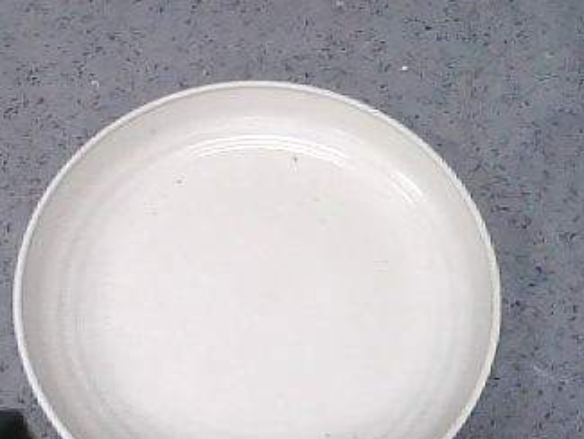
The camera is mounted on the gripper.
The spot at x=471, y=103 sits 44 centimeters from the camera.
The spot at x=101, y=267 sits 37 centimeters from the camera.
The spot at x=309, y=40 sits 46 centimeters from the camera.
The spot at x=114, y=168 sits 39 centimeters from the camera.
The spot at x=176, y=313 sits 37 centimeters from the camera.
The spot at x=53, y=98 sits 43 centimeters from the camera.
